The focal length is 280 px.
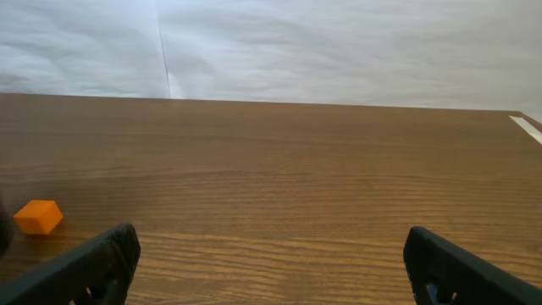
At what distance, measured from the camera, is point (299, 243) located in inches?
12.06

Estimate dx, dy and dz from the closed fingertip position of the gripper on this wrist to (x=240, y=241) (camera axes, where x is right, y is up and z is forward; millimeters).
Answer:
(-33, -65, 207)

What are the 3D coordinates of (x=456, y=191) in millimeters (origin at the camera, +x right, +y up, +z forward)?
(266, -51, 392)

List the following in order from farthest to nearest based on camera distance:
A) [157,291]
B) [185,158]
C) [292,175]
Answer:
[185,158] > [292,175] > [157,291]

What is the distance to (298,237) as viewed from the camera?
0.313m

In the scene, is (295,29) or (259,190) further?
(295,29)

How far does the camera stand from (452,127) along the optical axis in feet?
1.828

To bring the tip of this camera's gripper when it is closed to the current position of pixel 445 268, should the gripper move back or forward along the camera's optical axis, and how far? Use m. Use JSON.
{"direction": "back", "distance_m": 0.022}

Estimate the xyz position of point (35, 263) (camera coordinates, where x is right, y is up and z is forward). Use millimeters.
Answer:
(-233, -108, 275)

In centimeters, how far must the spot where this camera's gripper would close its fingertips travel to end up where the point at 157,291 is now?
21.0

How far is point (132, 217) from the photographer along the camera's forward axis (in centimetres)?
33.2

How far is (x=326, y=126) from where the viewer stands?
1.782 ft

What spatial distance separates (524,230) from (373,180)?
0.181 m

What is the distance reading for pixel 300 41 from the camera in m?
0.563

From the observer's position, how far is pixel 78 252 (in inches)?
2.94

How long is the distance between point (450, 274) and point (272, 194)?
30.3 cm

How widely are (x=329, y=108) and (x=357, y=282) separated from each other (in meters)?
0.419

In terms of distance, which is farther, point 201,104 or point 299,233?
point 201,104

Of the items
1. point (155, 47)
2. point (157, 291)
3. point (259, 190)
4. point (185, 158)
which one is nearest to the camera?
point (157, 291)

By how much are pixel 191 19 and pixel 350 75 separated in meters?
0.347

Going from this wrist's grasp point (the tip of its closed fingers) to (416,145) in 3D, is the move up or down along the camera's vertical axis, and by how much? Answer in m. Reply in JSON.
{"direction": "up", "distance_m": 0.049}

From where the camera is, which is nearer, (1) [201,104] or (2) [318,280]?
(2) [318,280]

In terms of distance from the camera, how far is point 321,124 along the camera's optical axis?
1.814 ft

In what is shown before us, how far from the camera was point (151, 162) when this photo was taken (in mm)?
429

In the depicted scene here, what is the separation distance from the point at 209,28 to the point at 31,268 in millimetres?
475

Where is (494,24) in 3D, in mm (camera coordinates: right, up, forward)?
(444, 257, 543)

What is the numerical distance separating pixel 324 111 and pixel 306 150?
0.558 feet
